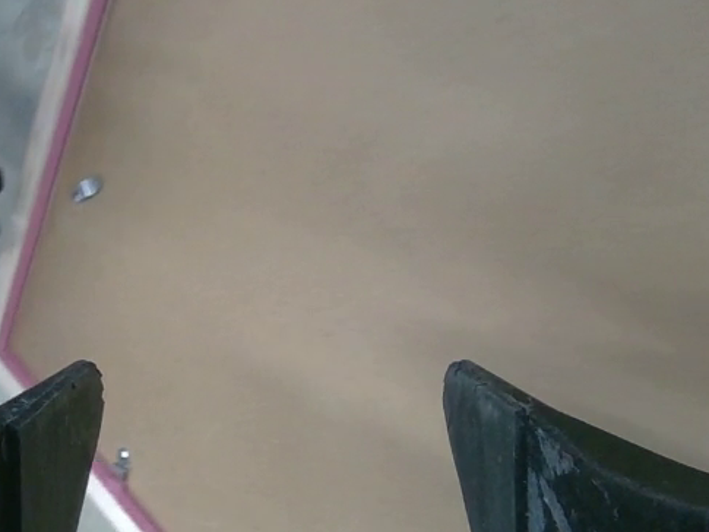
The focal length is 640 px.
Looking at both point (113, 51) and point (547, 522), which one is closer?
point (547, 522)

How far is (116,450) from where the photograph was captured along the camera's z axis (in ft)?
1.021

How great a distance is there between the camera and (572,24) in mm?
187

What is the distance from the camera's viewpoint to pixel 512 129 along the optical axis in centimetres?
19.8

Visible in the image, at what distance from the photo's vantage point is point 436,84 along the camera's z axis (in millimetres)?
208

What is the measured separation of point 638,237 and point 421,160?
0.224 feet

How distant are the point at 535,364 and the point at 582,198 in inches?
2.06

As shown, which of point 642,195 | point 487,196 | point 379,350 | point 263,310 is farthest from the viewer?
point 263,310

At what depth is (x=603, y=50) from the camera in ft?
0.604

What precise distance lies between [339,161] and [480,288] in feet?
0.216

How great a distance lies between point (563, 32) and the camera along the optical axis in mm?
188

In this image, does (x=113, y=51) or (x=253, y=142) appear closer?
(x=253, y=142)

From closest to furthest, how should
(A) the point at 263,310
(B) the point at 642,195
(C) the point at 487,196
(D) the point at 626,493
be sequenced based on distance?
(D) the point at 626,493 → (B) the point at 642,195 → (C) the point at 487,196 → (A) the point at 263,310

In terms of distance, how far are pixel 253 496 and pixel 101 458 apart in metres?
0.102

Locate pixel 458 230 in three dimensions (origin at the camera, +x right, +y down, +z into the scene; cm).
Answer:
(3.2, -1.1, 21.0)

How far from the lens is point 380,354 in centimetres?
22.9

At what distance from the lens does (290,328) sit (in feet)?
0.812

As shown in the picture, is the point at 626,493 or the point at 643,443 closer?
the point at 626,493

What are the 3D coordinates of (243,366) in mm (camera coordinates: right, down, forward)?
(-47, 42, 261)

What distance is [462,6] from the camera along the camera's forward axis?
0.658 feet

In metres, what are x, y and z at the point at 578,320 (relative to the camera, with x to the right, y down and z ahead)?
(0.066, 0.017, 0.196)

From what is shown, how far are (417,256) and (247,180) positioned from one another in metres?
0.075

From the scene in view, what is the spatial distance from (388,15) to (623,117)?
0.260 feet
